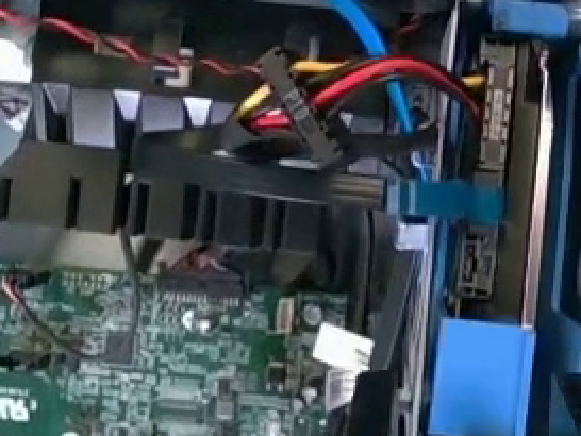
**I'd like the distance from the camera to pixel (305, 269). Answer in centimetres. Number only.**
33.2

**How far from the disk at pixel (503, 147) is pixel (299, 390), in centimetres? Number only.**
17.2

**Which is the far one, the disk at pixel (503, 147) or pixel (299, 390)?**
pixel (299, 390)

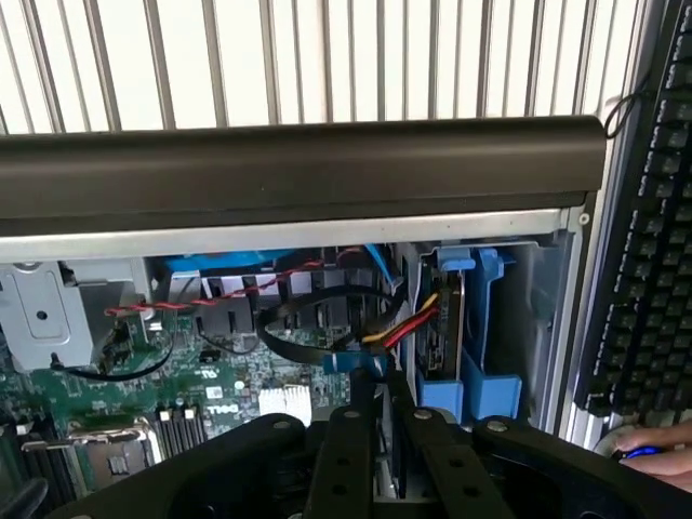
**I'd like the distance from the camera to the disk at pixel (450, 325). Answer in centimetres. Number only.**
22.0

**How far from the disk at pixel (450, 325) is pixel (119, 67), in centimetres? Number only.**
29.4

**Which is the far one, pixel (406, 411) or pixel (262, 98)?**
pixel (262, 98)

